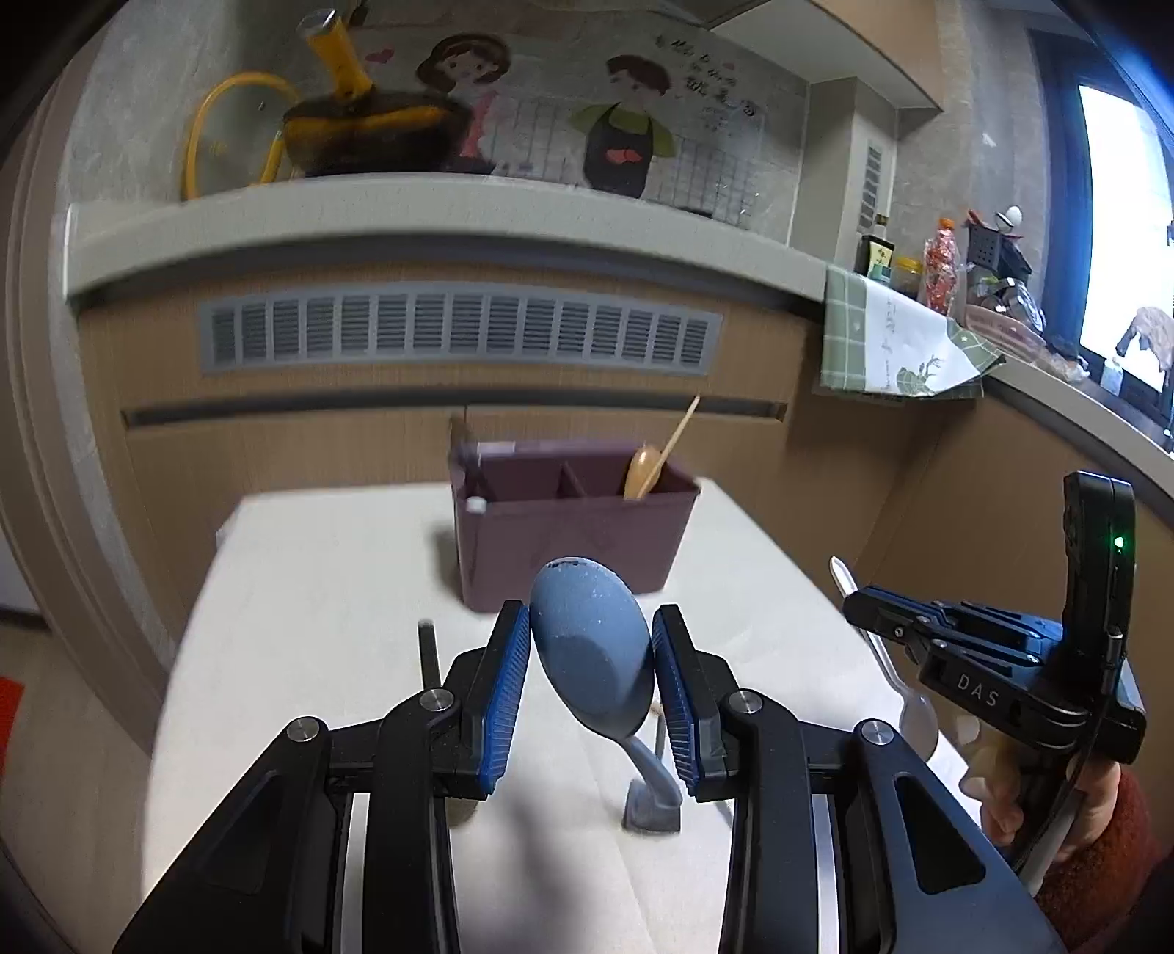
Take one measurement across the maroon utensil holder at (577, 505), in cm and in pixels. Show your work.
Actual size: about 18.0 cm
Opposite edges: (456, 530), (691, 507)
Size in the image = sqrt((691 - 456)^2 + (530 - 507)^2) = 236 px
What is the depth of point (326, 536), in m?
0.384
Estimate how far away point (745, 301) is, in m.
0.503
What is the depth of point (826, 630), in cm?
37.7
